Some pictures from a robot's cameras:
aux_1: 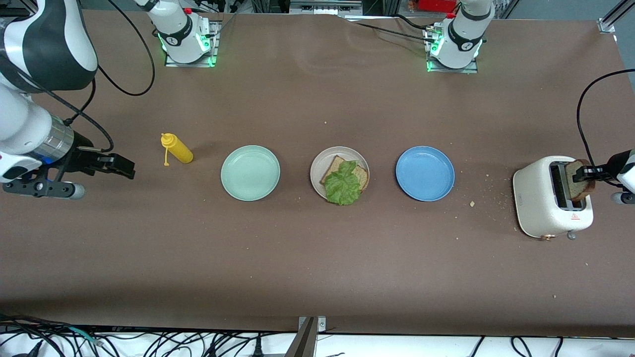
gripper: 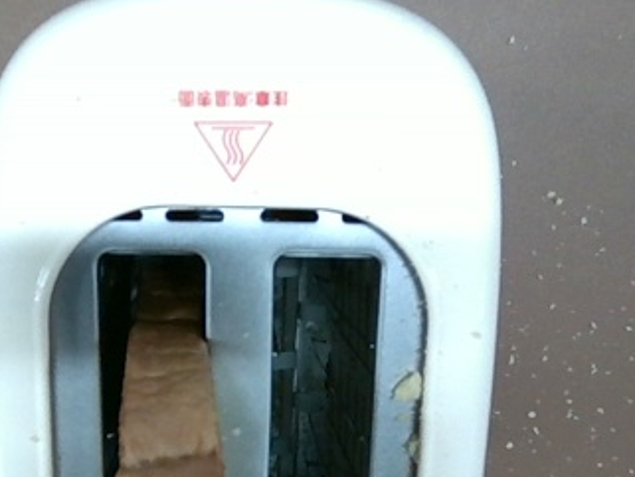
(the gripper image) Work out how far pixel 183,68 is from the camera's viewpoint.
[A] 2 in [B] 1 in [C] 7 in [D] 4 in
[C] 7 in
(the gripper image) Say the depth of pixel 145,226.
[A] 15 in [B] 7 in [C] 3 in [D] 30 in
[B] 7 in
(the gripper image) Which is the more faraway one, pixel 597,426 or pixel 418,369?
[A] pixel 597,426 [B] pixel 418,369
[A] pixel 597,426
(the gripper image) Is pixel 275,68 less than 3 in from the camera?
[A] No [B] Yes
[A] No
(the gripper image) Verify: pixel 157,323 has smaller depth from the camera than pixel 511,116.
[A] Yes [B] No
[A] Yes
